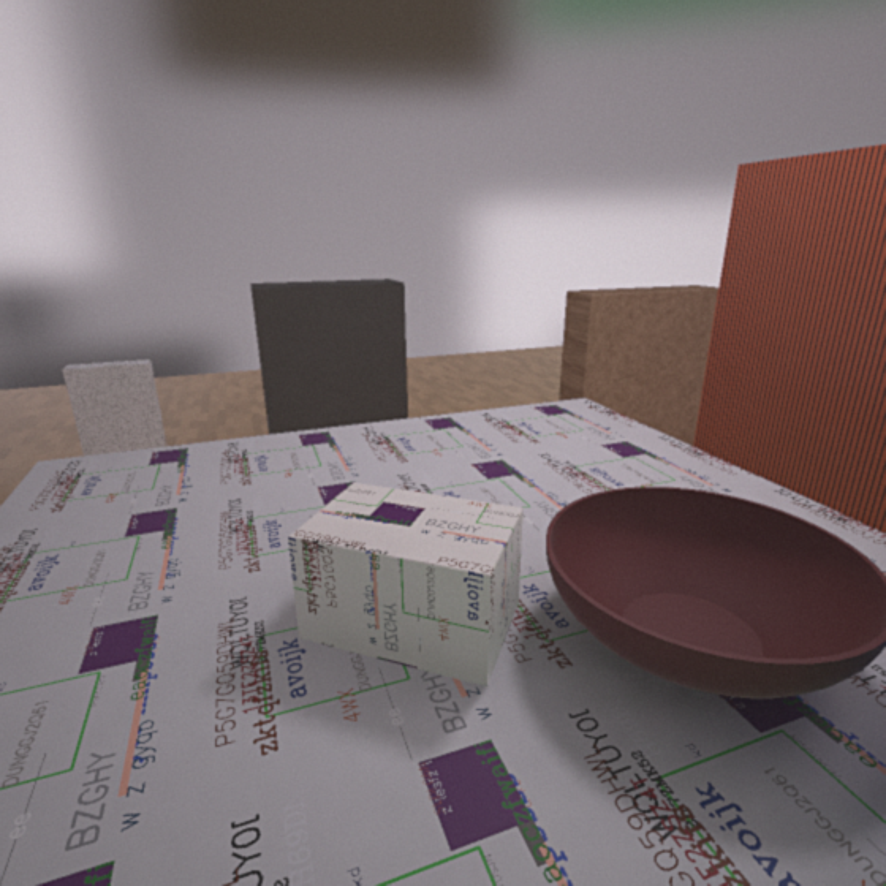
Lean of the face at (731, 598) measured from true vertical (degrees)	60
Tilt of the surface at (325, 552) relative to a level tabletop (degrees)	89
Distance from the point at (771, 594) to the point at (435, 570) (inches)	9.5
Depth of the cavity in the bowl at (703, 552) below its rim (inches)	2.4
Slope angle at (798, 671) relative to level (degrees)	86
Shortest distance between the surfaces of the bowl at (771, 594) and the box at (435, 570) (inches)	0.7
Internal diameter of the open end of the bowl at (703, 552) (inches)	7.4
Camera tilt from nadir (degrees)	70
